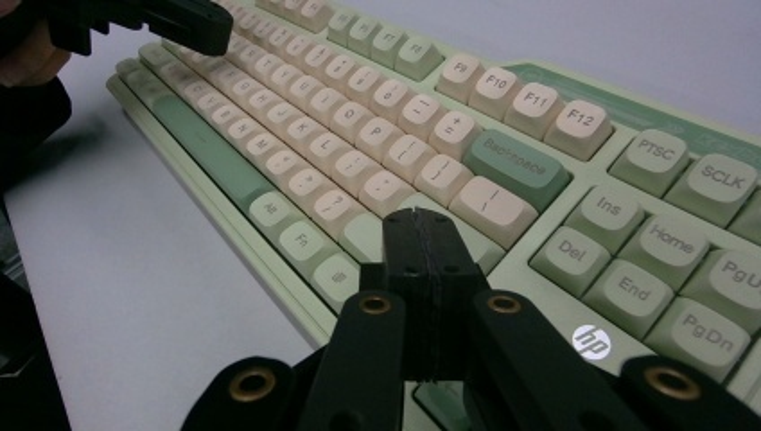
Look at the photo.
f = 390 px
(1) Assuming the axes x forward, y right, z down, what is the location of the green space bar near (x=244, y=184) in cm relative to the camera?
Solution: 17.4, -6.0, -1.4
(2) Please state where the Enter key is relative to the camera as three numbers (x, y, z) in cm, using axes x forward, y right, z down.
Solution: 14.4, 4.4, -2.1
